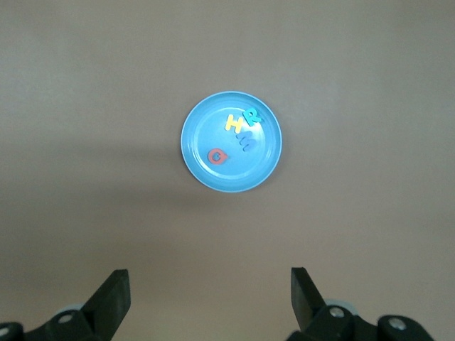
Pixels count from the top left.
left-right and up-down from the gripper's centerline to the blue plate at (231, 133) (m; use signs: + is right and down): [0.019, -0.091]
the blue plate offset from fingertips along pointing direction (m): 0.404
